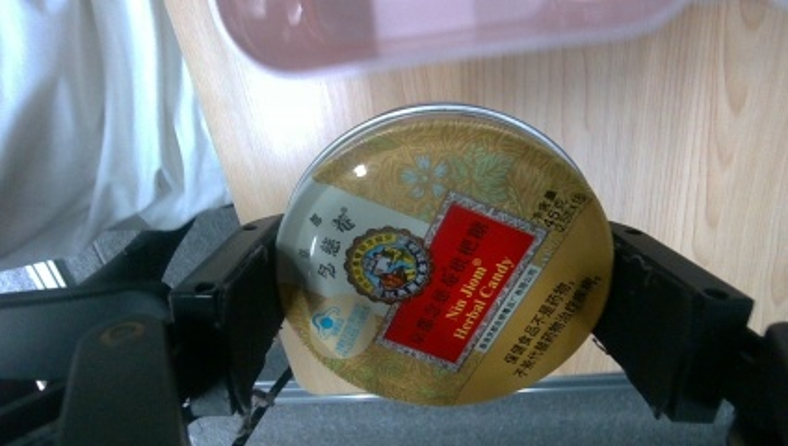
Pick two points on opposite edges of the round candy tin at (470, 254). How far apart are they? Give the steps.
Real size ~ 6.8 cm
Opposite edges: (279, 254), (612, 254)
Size in pixels = 612 - 279 = 333 px
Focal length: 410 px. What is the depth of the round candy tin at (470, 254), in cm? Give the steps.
Depth = focal length * real size / size in pixels = 410 * 6.8 / 333 = 8.4 cm
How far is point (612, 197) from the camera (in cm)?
29.1
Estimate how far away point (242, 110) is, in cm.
27.1
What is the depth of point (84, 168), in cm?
28.8
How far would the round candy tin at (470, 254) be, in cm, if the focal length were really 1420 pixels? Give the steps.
Depth = focal length * real size / size in pixels = 1420 * 6.8 / 333 = 29.0 cm
